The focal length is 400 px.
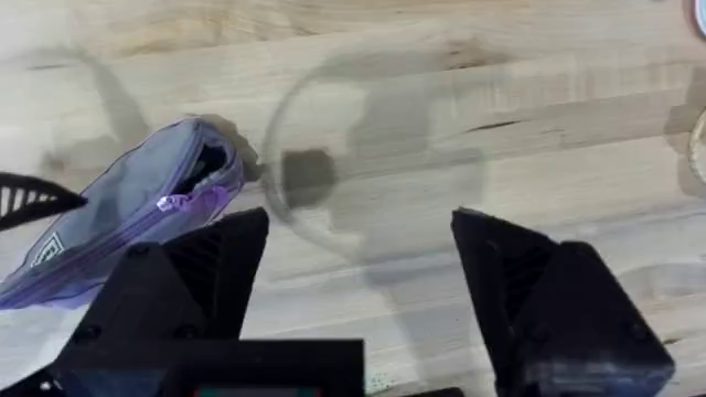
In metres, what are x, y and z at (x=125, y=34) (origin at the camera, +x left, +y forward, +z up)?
(0.202, 0.350, 0.137)

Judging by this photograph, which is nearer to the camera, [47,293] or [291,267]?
[47,293]

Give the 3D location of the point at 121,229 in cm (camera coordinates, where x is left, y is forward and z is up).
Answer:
(16.7, 28.5, -2.7)

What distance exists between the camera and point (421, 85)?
38.0 cm

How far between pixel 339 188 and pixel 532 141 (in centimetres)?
19.6

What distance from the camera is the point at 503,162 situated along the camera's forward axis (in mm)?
399

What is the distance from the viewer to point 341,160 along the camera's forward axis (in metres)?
0.39

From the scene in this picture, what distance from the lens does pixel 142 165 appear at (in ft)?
1.00

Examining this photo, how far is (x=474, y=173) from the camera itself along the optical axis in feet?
1.31

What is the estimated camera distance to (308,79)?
1.213ft

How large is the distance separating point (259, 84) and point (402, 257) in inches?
8.48

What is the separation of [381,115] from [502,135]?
0.12 metres

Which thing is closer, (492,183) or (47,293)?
(47,293)

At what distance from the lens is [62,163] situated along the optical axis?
14.31 inches

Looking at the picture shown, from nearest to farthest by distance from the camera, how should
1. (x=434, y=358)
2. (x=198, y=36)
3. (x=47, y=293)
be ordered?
1. (x=47, y=293)
2. (x=198, y=36)
3. (x=434, y=358)

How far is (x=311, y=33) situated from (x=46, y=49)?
22.7 cm

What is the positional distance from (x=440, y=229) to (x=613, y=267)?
0.643 ft

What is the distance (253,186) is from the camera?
38.2cm

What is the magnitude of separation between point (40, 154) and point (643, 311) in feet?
2.05

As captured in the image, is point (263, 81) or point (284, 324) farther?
point (284, 324)

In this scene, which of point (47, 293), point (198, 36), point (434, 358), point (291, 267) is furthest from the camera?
point (434, 358)

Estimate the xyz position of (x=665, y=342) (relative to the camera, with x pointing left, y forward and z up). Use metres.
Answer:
(-0.344, 0.451, -0.168)

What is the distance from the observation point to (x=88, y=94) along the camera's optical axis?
0.36 meters
